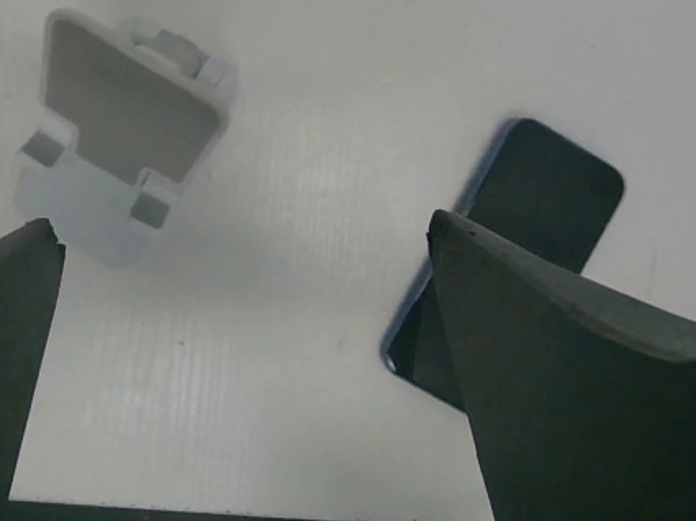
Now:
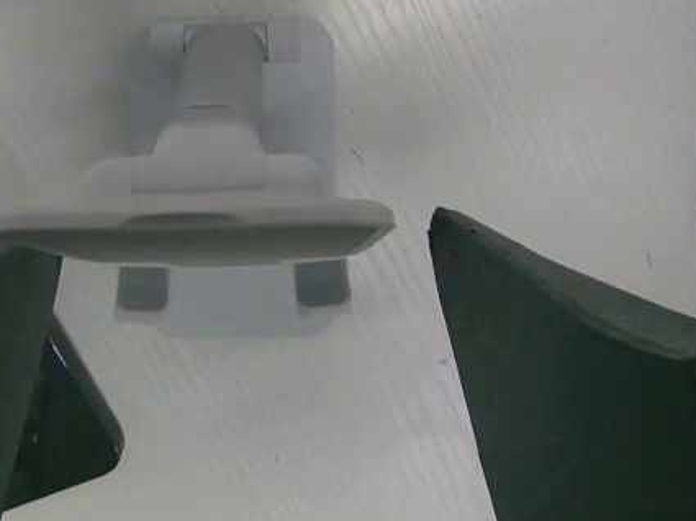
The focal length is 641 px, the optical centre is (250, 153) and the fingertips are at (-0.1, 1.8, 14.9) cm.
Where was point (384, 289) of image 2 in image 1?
[172, 259]
